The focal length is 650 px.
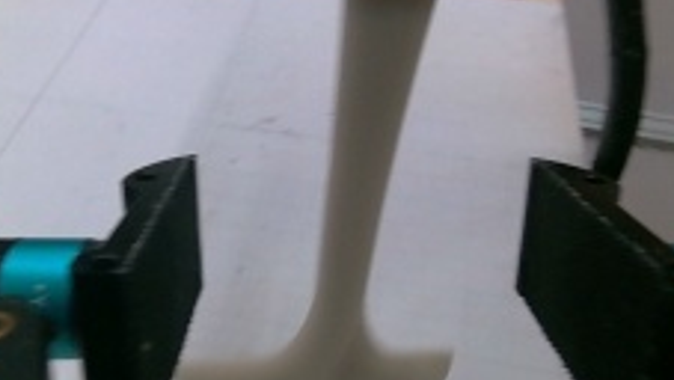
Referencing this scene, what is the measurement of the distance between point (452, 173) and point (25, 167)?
0.888 feet

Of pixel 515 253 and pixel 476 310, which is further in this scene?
pixel 515 253

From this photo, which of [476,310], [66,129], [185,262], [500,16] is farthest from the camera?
[500,16]

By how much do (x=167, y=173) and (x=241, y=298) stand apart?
0.249 m

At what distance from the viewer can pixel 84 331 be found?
0.077m

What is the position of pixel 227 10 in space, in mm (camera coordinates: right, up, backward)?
(-89, 145, -514)

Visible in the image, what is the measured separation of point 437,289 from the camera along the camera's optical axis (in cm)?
35.9

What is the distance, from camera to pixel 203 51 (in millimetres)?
478

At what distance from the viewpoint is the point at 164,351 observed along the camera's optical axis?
9.0cm

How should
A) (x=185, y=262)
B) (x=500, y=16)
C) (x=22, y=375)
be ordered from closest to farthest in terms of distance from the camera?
1. (x=22, y=375)
2. (x=185, y=262)
3. (x=500, y=16)

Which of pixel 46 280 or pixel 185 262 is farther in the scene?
pixel 185 262

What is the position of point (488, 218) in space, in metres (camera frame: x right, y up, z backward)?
(0.090, -0.017, -0.393)

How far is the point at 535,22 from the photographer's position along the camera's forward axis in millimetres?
526

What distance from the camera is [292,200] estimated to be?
39.2 cm

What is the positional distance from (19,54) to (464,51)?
1.099 ft

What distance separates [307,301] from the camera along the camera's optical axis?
348 millimetres

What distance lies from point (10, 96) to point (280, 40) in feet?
0.654

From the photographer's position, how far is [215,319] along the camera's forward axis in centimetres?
33.8

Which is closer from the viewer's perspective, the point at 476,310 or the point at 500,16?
the point at 476,310

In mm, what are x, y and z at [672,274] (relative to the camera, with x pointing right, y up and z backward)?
(38, -10, -76)

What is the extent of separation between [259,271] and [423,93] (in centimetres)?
18.6

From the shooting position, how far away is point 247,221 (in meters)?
0.380

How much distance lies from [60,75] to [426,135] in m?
0.263
